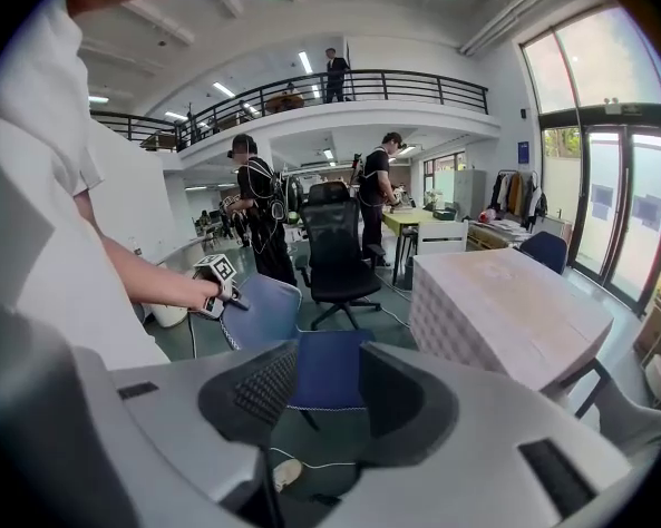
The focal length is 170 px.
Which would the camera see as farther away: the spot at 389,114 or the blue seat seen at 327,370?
The spot at 389,114

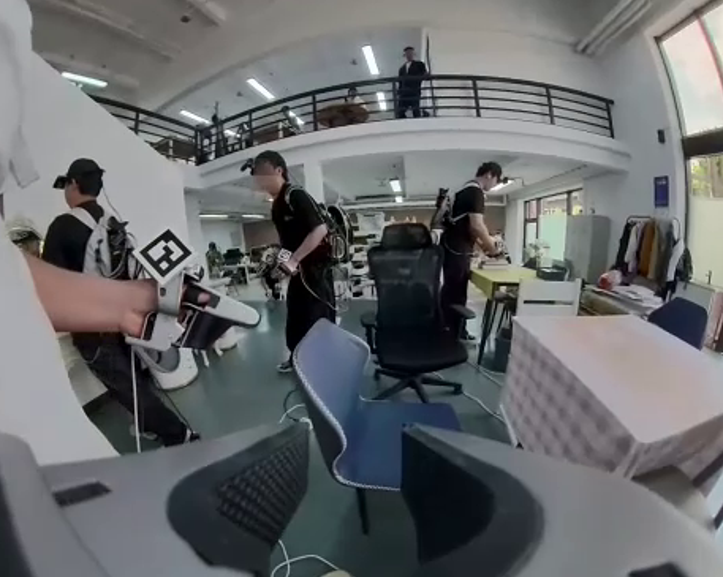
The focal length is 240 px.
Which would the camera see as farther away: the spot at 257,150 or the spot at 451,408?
The spot at 257,150

